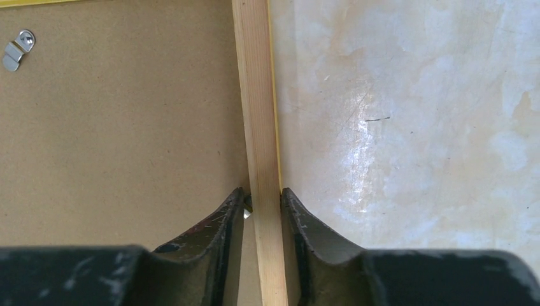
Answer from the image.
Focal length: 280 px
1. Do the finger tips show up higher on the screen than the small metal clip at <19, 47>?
no
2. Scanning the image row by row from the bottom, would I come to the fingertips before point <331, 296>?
no
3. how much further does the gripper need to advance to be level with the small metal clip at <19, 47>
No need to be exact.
about 5 centimeters
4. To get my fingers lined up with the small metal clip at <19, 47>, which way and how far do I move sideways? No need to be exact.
12 centimeters to the left
